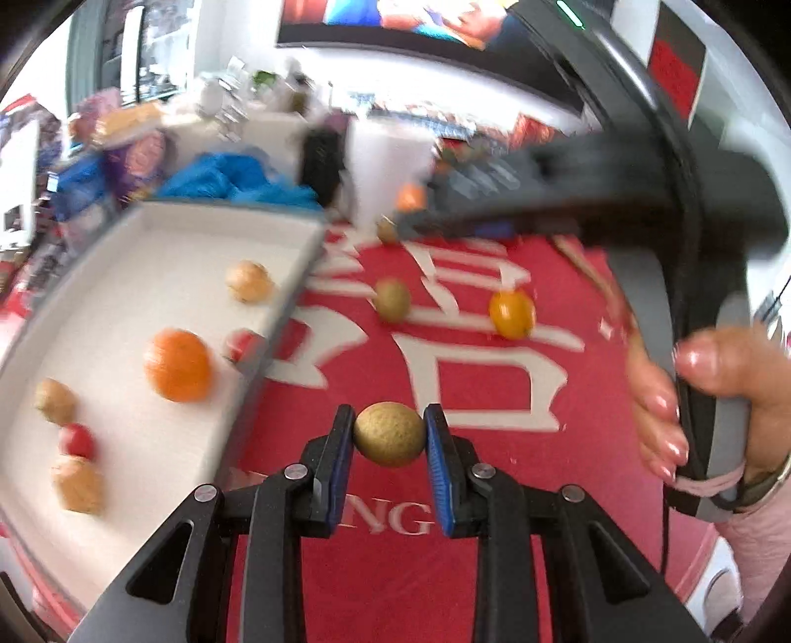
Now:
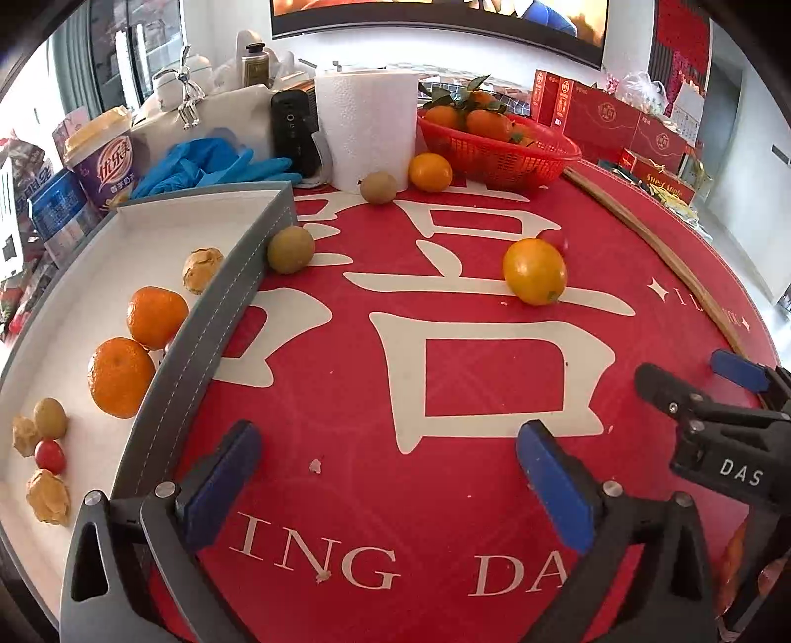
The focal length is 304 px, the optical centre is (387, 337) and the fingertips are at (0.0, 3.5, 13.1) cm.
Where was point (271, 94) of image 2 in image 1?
[308, 126]
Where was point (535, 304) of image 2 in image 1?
[511, 338]
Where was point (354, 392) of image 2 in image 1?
[388, 393]
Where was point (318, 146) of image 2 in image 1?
[341, 184]
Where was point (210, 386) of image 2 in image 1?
[266, 384]
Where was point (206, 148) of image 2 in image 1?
[240, 164]
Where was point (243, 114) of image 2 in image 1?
[279, 139]
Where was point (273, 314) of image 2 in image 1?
[314, 328]
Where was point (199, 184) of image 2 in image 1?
[234, 198]
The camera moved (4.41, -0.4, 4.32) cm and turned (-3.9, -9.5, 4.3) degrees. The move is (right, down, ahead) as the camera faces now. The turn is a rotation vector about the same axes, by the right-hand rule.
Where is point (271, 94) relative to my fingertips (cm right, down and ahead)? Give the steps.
Same point in image 1: (308, 126)
Lens distortion: too large to triangulate
Estimated depth ≈ 17.8 cm
Right of the camera ≈ -9.7 cm
Down from the camera ≈ -20.2 cm
Offset = (right, down, depth) − fingertips = (-9.7, -20.2, 17.8) − (0.0, 3.5, 13.1) = (-9.7, -23.7, 4.7) cm
Would closing now pinch that exact spot? no
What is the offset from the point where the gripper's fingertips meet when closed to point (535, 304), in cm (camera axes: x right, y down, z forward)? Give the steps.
Same point in image 1: (511, 338)
Lens distortion: small
With the camera's turn undone = (511, 338) rotated by (3.9, 9.5, -4.3) degrees = (574, 304)
Shift in x = 574 − 535 = 39 px
Pixels from centre = 574 − 387 = 187 px
Depth = (focal length × move right − pixels from centre × move ahead) / shift = (304 × 4.41 − 187 × 4.32) / 39 = (1340.64 − 807.84) / 39 = 532.8 / 39 = 13.7 cm
Right of the camera ≈ 7.3 cm
Down from the camera ≈ -1.6 cm
Offset = (right, down, depth) − fingertips = (7.3, -1.6, 13.7) − (0.0, 3.5, 13.1) = (7.3, -5.1, 0.6) cm
Would closing now pinch that exact spot? no
